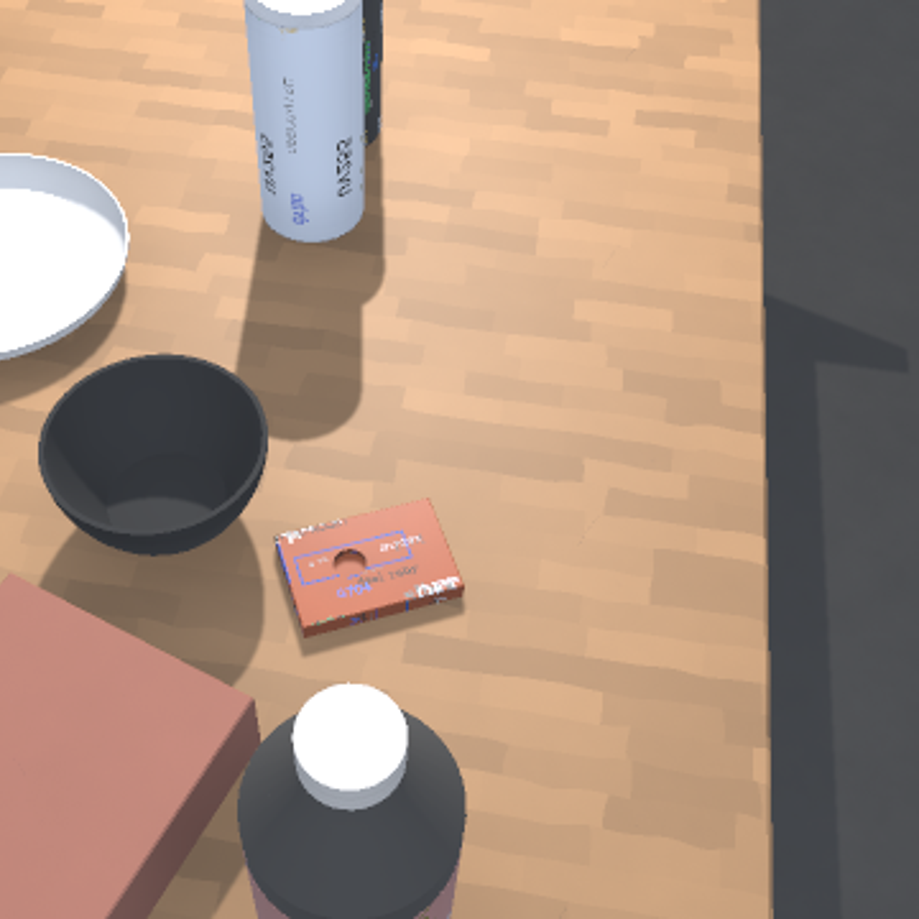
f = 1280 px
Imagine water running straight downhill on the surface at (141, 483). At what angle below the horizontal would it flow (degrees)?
0
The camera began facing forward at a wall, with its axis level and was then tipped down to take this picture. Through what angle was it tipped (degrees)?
53
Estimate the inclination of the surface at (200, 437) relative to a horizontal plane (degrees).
56
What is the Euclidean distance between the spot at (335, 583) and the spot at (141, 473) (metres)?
0.10
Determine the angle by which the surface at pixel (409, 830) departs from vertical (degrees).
34
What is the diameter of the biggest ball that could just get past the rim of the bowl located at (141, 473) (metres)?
0.09
